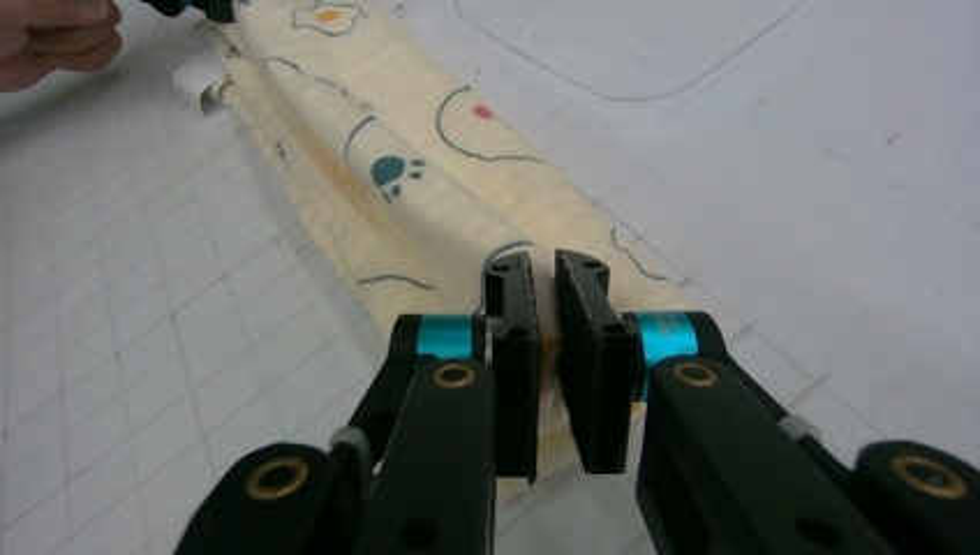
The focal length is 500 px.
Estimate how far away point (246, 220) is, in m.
0.205
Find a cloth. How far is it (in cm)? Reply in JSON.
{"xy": [426, 193], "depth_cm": 13.1}
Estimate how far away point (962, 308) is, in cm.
11.4
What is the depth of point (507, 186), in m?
0.148
